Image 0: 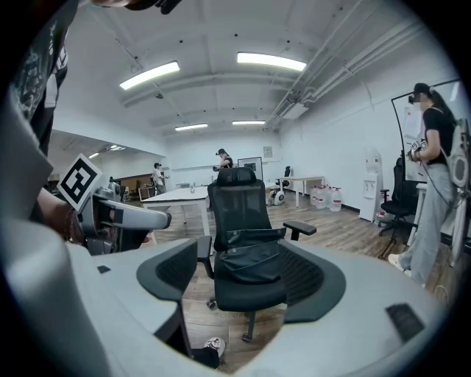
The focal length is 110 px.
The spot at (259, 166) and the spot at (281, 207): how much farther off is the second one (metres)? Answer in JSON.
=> {"result_m": 0.93}
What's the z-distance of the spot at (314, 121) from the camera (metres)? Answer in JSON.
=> {"result_m": 2.79}
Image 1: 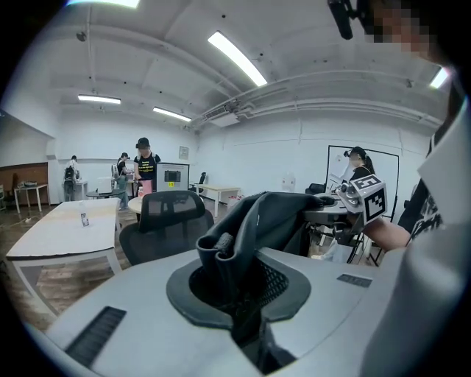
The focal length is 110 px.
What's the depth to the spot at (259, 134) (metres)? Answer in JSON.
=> {"result_m": 3.13}
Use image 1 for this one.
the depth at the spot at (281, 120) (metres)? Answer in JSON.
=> {"result_m": 2.67}
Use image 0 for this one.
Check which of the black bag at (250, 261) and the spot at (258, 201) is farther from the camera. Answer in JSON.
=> {"result": "spot at (258, 201)"}
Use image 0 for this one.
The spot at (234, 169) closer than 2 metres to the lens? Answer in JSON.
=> {"result": true}
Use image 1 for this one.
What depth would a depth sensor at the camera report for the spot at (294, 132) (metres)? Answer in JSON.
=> {"result_m": 2.47}
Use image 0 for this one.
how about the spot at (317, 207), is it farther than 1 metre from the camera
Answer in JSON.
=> {"result": true}
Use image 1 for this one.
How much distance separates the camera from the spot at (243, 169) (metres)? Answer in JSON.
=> {"result_m": 3.50}
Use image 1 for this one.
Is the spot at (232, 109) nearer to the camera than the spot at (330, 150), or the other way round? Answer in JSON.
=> {"result": "spot at (330, 150)"}
